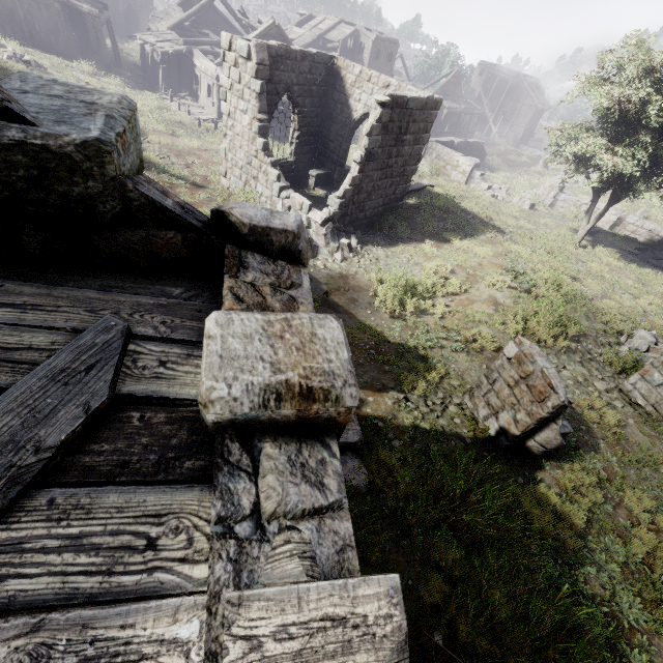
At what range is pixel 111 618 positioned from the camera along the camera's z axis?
106cm

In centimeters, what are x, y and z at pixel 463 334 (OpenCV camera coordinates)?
(373, 7, 936)

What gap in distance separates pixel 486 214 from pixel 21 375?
852 inches

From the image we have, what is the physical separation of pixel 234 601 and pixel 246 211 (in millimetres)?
2207

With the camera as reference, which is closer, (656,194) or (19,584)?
(19,584)

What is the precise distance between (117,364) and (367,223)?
1423 cm

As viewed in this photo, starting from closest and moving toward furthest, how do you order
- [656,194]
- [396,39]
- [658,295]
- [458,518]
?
[458,518]
[656,194]
[658,295]
[396,39]

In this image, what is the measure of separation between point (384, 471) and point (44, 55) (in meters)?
33.4

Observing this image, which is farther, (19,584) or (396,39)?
(396,39)

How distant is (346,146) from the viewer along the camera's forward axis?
16.5m

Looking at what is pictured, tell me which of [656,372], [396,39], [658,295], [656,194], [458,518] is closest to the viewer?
[458,518]

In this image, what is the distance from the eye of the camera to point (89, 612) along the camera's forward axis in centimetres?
105

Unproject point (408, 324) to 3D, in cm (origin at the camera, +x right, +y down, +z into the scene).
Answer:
(220, -19, 945)

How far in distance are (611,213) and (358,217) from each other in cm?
2302

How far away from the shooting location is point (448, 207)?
17.3 meters

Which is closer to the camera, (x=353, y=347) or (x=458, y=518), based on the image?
(x=458, y=518)

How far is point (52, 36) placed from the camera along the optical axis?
23062 mm

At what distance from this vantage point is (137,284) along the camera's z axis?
2217 mm

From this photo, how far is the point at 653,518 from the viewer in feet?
18.1

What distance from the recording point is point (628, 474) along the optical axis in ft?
20.3

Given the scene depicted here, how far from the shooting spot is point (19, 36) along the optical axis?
74.3 feet

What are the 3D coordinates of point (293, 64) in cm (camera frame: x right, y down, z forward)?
(-156, -1101, 1368)

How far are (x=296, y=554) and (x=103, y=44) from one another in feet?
116
